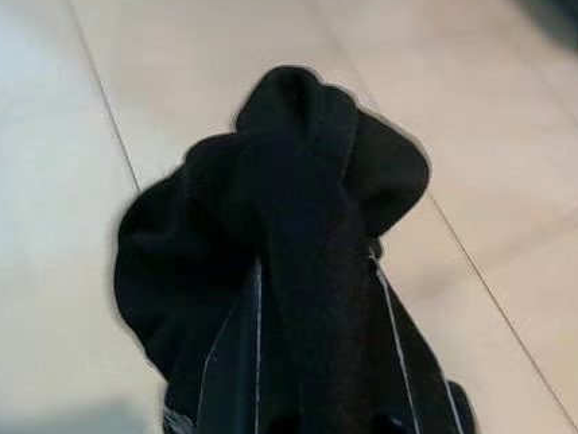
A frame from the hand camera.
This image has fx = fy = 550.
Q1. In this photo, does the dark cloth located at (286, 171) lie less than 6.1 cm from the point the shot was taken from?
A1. No.

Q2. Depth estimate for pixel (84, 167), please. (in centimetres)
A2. 89.0

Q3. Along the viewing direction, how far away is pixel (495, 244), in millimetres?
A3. 1118

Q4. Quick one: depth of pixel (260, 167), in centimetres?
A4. 9.1

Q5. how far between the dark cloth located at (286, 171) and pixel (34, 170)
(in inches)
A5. 34.5

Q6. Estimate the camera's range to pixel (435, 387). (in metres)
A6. 0.072

